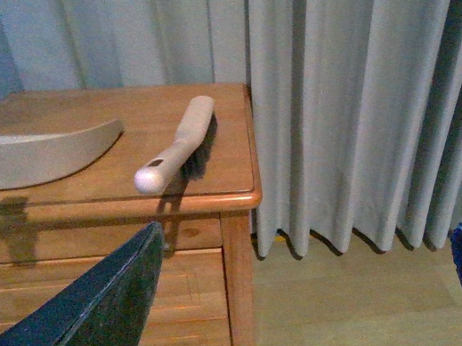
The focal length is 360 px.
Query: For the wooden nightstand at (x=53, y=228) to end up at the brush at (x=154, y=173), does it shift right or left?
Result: right
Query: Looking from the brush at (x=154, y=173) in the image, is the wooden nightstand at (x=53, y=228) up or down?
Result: down
